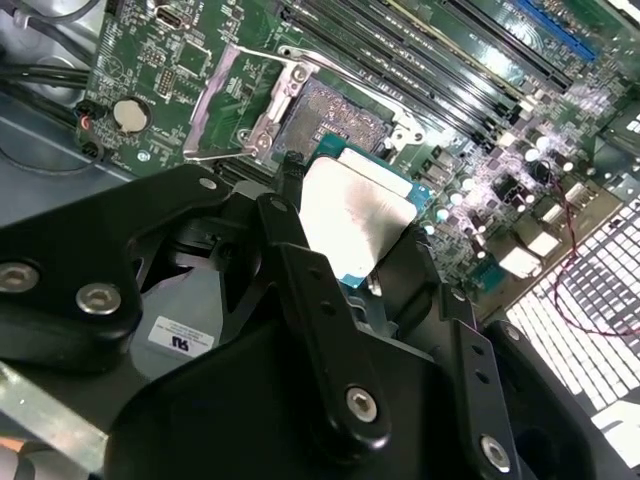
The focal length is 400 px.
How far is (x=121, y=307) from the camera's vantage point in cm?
6.3

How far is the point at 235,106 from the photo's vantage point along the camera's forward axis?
0.795 feet

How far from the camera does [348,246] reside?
15.2cm

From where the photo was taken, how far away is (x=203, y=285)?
0.753 feet

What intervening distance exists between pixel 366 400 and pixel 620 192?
0.817 feet

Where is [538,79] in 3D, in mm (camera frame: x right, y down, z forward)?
(127, -91, 226)

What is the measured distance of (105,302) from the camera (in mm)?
62

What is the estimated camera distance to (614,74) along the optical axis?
0.227m

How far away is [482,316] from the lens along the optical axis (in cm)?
29.2

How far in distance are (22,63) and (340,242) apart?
0.244 meters

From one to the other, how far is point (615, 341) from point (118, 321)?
0.231 meters

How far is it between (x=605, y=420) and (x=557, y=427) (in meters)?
0.130

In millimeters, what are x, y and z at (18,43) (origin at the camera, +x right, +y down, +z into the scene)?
(-184, -119, 241)

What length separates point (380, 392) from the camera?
6.5 cm

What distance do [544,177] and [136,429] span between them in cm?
26.1

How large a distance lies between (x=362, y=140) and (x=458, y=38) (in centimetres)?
7.7

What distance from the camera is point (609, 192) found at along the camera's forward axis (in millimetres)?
240

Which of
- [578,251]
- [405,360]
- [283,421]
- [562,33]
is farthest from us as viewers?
[578,251]

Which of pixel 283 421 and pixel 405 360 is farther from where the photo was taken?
pixel 405 360

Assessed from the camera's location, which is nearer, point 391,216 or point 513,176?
point 391,216

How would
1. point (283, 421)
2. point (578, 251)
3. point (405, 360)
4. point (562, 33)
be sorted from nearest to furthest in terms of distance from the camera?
point (283, 421)
point (405, 360)
point (562, 33)
point (578, 251)

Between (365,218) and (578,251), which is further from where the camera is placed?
(578,251)

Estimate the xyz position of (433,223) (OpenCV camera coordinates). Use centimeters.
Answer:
(8.1, -1.0, 28.1)
